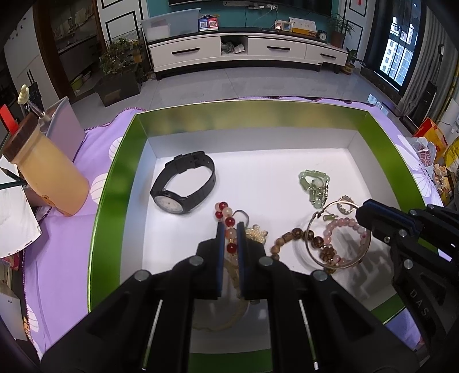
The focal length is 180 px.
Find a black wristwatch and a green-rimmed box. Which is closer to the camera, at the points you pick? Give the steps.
Black wristwatch: at (169, 201), depth ≈ 15.3 cm
Green-rimmed box: at (268, 140), depth ≈ 20.1 cm
Depths: 15.3 < 20.1
Closer: black wristwatch
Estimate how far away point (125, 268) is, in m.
0.11
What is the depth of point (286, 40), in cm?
116.6
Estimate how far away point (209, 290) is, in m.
0.07
